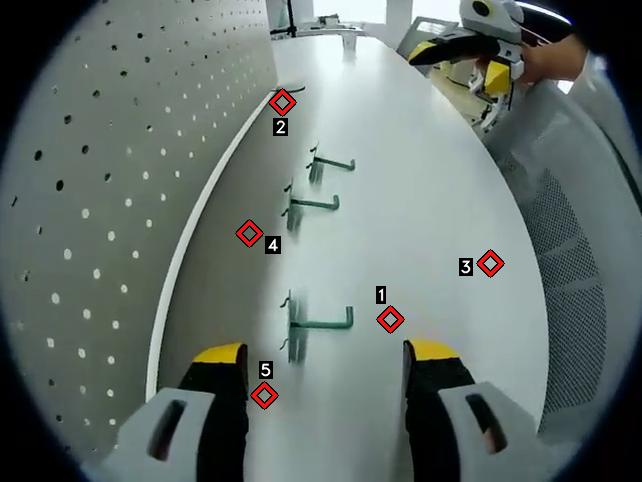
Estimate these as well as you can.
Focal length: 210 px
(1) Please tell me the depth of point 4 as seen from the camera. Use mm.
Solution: approximately 167 millimeters
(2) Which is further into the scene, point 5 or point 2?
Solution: point 2
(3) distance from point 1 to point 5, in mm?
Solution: approximately 98 millimeters
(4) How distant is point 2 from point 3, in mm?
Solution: approximately 362 millimeters
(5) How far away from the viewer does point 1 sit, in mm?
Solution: approximately 130 millimeters
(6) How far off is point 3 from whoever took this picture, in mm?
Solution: approximately 144 millimeters
